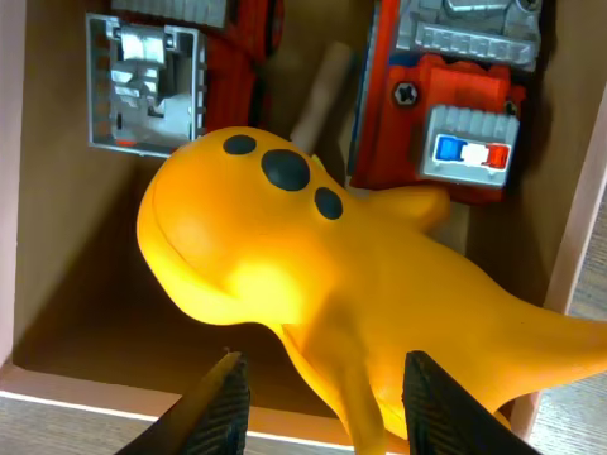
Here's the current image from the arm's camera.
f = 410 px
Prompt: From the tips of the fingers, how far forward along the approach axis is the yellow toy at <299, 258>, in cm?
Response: 1.6 centimetres forward.

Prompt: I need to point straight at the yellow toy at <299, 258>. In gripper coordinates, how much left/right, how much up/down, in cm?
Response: 0.7 centimetres left and 2.2 centimetres up.

